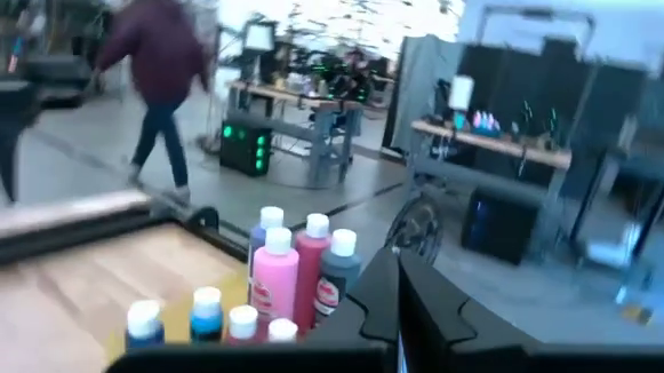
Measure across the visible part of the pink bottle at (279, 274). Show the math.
True size ≈ 4.4 cm
Edges: (254, 274), (296, 275)
Size in the image = sqrt((296 - 254)^2 + (275 - 274)^2) = 42 px
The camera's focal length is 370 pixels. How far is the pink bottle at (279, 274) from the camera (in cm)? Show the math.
Depth = focal length * true size / size in the image = 370 * 4.4 / 42 = 38.8 cm
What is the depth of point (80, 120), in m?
4.281
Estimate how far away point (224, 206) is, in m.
2.911
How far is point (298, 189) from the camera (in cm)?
358.2
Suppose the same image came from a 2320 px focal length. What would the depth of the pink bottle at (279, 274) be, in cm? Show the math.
Depth = focal length * true size / size in the image = 2320 * 4.4 / 42 = 243.0 cm
